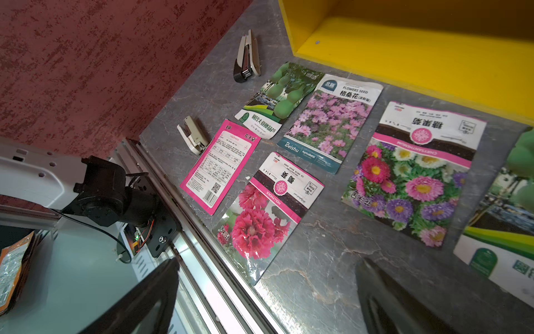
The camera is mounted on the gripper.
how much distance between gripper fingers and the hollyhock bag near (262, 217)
Around 21.4 centimeters, I'd say.
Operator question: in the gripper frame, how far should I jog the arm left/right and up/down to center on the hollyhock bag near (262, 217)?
It's 0.4 centimeters left and 12.3 centimeters down in the gripper's frame.
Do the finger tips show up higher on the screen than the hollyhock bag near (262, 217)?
No.
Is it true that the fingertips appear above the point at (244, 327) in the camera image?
Yes.
